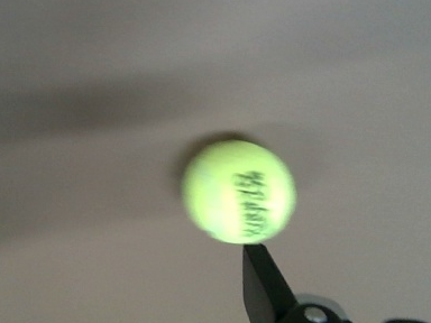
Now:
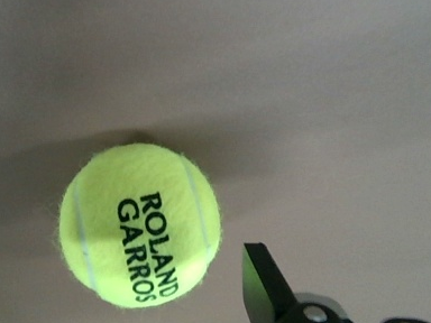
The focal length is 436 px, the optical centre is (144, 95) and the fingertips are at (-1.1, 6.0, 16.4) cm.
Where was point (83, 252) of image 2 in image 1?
[211, 206]
